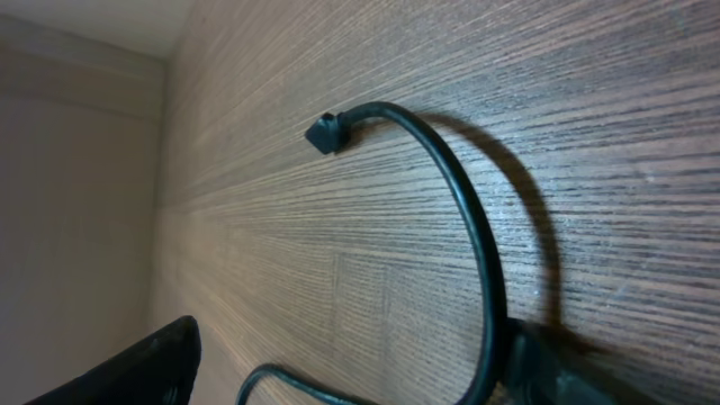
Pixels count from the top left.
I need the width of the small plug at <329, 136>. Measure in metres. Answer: 0.017 m.
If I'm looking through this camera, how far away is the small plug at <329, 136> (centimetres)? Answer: 16.8 cm.
